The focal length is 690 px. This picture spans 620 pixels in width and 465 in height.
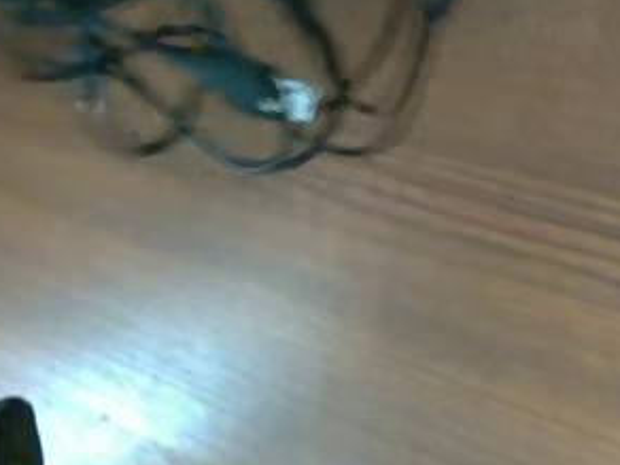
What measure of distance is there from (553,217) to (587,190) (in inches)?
0.78

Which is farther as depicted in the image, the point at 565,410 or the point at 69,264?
the point at 69,264

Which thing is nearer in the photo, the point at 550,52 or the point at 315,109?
the point at 550,52

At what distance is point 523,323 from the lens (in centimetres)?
31.8

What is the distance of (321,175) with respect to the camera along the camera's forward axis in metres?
0.382

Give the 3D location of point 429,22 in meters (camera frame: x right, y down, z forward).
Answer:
(0.062, -0.108, 0.344)

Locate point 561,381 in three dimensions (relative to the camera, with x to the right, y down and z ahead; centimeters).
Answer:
(11.4, 6.7, 30.9)

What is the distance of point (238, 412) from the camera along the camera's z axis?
0.416 m

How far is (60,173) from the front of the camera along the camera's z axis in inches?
20.19

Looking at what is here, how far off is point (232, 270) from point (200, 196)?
5.2 cm

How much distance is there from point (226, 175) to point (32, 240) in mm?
195

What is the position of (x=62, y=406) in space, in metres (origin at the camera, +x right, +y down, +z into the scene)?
(-0.174, 0.123, 0.509)

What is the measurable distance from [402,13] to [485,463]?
0.228 m

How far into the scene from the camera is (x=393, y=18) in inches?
14.03

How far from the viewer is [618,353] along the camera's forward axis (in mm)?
294

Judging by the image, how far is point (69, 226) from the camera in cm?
50.7

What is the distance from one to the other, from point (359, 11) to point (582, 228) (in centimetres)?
16.5

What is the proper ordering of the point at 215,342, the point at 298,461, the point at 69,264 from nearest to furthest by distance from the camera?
1. the point at 298,461
2. the point at 215,342
3. the point at 69,264

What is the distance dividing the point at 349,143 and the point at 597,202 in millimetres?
134

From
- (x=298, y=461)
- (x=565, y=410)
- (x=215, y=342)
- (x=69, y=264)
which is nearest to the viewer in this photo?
(x=565, y=410)

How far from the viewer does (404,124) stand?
0.353 metres

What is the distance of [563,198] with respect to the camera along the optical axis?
1.007ft
